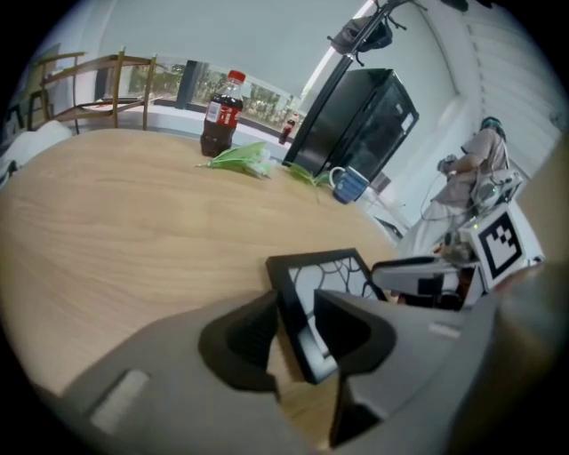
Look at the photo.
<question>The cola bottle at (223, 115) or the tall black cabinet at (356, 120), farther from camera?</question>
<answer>The tall black cabinet</answer>
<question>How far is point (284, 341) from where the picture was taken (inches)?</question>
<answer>3.2 inches</answer>
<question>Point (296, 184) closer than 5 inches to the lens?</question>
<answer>Nope</answer>
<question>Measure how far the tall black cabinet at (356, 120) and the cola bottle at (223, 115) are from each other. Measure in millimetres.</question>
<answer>562 millimetres</answer>
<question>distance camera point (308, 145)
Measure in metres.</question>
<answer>0.568 metres</answer>
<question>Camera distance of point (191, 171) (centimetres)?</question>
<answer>16.2 centimetres</answer>
